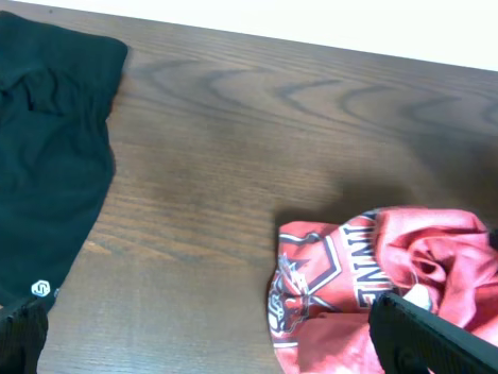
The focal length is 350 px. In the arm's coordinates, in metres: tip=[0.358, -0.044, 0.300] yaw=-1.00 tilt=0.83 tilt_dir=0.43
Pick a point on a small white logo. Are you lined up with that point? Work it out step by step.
Small white logo: at (40, 288)
Going straight down, the gripper lands at: (167, 319)
Error right in the image ≈ -0.136 m
Error up in the image ≈ 0.030 m
Image right, in the arm's axes = (cos(yaw), sin(yaw)) = (cos(-1.00), sin(-1.00)) = (0.540, -0.841)
Image up, in the arm's axes = (-sin(yaw), cos(yaw)) = (0.841, 0.540)
Move = error right × image right + error up × image up = -0.136 × (0.540, -0.841) + 0.030 × (0.841, 0.540) = (-0.048, 0.131) m
Goal = tip + move = (0.358, -0.044) + (-0.048, 0.131) = (0.310, 0.087) m
Length of the move = √((-0.048)² + 0.131²) = 0.140 m
Lined up (within 0.02 m)? 0.140 ≥ 0.02, so no
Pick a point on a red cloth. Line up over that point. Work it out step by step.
Red cloth: at (347, 261)
Going straight down, the gripper lands at: (167, 319)
Error right in the image ≈ 0.175 m
Error up in the image ≈ 0.055 m
Image right, in the arm's axes = (cos(yaw), sin(yaw)) = (cos(-1.00), sin(-1.00)) = (0.540, -0.841)
Image up, in the arm's axes = (-sin(yaw), cos(yaw)) = (0.841, 0.540)
Move = error right × image right + error up × image up = 0.175 × (0.540, -0.841) + 0.055 × (0.841, 0.540) = (0.141, -0.117) m
Goal = tip + move = (0.358, -0.044) + (0.141, -0.117) = (0.499, -0.161) m
Length of the move = √(0.141² + (-0.117)²) = 0.183 m
Lined up before moving (within 0.02 m)? 0.183 ≥ 0.02, so no
